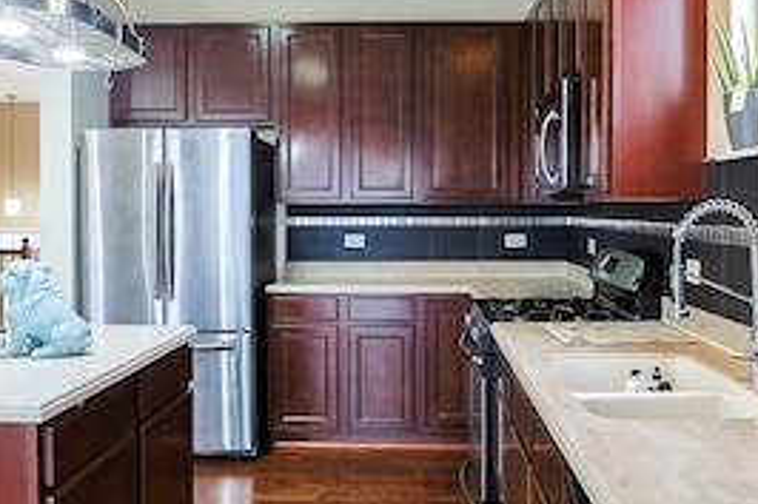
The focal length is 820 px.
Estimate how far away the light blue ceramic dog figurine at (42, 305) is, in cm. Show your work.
Edge pixels: (42, 261), (42, 358)
Actual size ≈ 27.3 cm
Apparent size = 358 - 261 = 97 px
Depth = focal length · actual size / apparent size = 820 · 27.3 / 97 = 230.8 cm
